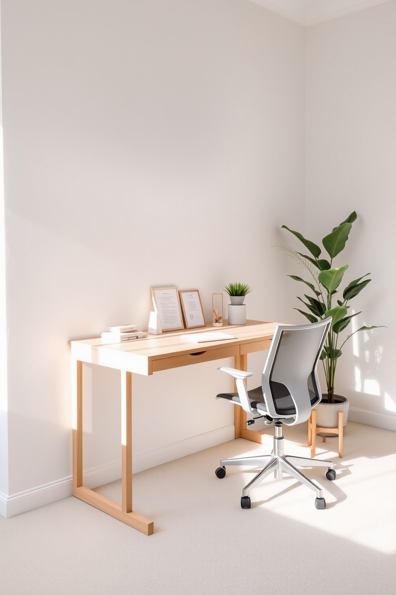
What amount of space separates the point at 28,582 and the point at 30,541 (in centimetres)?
31

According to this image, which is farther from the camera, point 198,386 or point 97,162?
point 198,386

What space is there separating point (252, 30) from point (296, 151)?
990 millimetres

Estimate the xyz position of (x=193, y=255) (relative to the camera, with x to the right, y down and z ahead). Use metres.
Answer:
(-0.03, -0.28, 3.48)

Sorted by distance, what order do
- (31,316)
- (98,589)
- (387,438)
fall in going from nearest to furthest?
(98,589), (31,316), (387,438)

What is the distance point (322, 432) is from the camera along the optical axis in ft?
12.0

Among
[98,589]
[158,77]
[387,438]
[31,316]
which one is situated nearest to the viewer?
[98,589]

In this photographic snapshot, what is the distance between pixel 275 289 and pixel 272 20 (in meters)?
2.06

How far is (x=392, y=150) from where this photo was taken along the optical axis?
3.87 m

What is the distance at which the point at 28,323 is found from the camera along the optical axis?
2654mm

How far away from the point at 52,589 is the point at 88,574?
16 cm

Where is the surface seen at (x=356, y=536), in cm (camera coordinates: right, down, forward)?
(74, 111, 242)

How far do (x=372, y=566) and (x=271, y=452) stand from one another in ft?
3.60

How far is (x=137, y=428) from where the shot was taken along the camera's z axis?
3.17m

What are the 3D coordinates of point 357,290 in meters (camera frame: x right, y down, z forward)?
(1.19, -0.05, 3.86)

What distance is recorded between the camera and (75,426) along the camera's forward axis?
284 cm

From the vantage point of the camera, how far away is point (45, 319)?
272cm

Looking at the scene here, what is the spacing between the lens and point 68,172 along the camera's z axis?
2.78 meters

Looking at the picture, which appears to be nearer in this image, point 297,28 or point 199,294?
point 199,294

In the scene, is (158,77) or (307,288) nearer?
(158,77)

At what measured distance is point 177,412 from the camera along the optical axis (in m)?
3.42

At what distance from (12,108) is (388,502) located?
280 centimetres

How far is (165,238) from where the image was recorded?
329 centimetres
